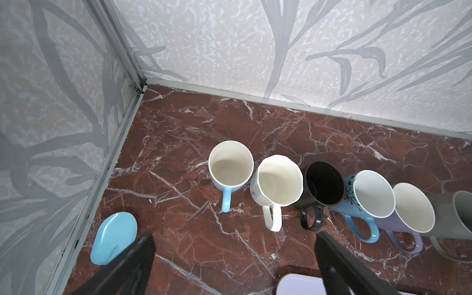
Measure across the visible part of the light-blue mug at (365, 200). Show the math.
Real size ≈ 11.8 cm
Endpoints: (350, 228), (380, 174)
Apparent size = sqrt((380 - 350)^2 + (228 - 174)^2) = 62 px
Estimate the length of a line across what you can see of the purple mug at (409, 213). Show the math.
Real size ≈ 11.6 cm
Endpoints: (393, 243), (422, 192)
Apparent size = sqrt((422 - 393)^2 + (243 - 192)^2) = 59 px
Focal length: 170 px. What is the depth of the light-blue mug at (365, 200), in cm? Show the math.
Depth = focal length * real size / apparent size = 170 * 11.8 / 62 = 32.4 cm
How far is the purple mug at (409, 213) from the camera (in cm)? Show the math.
Depth = focal length * real size / apparent size = 170 * 11.6 / 59 = 33.4 cm
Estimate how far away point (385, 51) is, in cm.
36.7
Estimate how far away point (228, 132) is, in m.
0.438
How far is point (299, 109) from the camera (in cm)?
50.6
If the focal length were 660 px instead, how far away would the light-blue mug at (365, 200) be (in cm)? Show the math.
Depth = focal length * real size / apparent size = 660 * 11.8 / 62 = 125.6 cm
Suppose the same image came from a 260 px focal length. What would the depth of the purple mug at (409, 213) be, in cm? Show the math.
Depth = focal length * real size / apparent size = 260 * 11.6 / 59 = 51.1 cm
